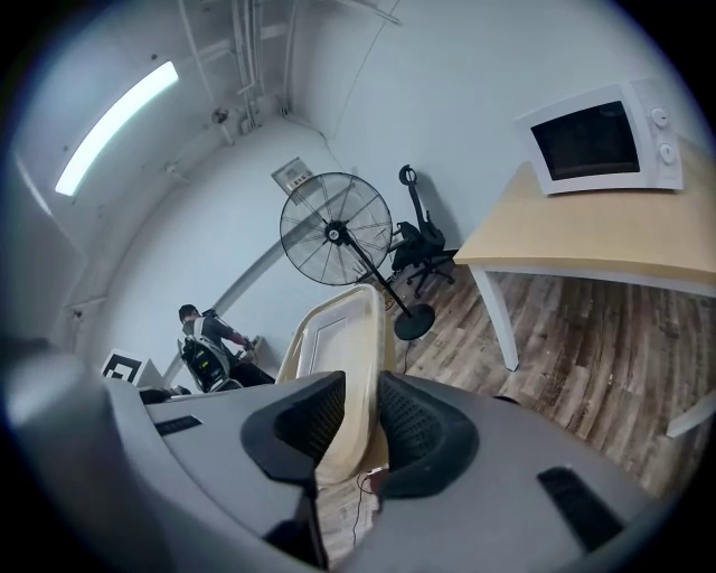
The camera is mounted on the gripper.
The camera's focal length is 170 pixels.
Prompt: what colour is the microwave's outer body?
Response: The microwave's body is white.

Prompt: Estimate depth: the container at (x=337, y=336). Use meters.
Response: Around 0.16 m.

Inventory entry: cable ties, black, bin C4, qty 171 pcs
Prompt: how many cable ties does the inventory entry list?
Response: The entry lists 171 pcs of cable ties.

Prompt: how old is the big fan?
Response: Can't tell from a photo.

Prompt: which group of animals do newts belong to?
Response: Newts are amphibians.

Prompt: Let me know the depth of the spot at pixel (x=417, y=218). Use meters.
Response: Around 1.61 m.

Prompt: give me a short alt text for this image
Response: Fisheye view of a gripper holding a bin in a room with a fan, a table and a person in the background.

